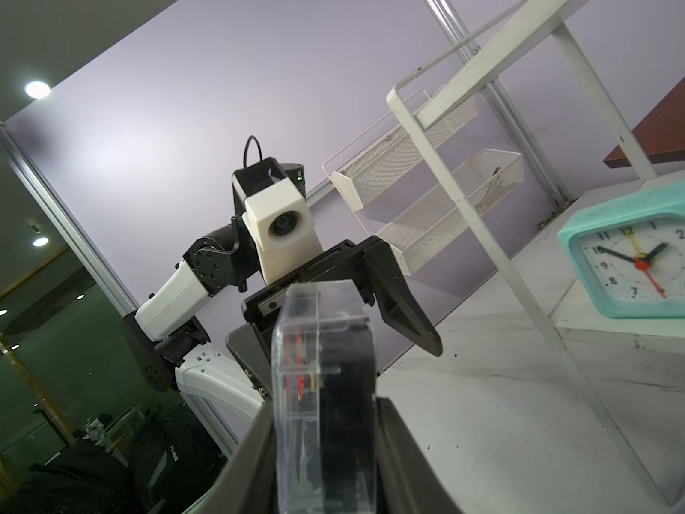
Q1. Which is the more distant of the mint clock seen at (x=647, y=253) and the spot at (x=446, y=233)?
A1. spot at (x=446, y=233)

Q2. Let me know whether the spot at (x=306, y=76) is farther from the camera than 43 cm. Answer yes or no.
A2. Yes

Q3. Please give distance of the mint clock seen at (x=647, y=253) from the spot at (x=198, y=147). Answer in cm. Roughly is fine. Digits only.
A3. 74

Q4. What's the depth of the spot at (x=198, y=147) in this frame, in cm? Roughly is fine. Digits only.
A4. 65

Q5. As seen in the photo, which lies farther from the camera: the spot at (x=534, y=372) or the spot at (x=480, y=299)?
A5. spot at (x=480, y=299)

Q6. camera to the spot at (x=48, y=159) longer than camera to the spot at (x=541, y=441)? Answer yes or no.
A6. Yes

